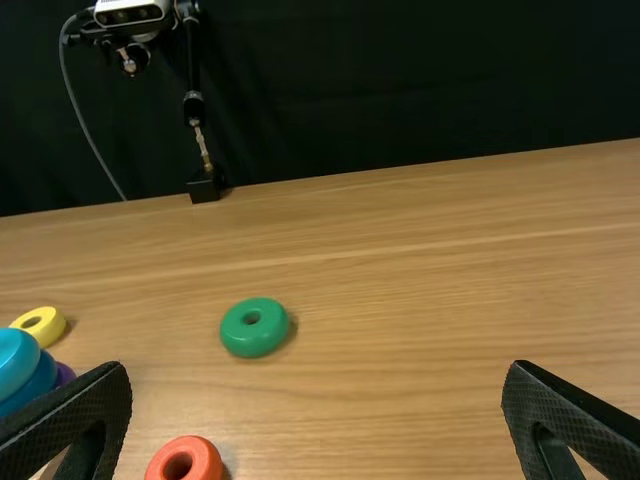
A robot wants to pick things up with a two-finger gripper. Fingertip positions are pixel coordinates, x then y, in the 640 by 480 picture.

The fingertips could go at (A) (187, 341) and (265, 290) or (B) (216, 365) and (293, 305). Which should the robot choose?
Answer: B

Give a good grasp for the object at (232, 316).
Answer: [[210, 348], [300, 317]]

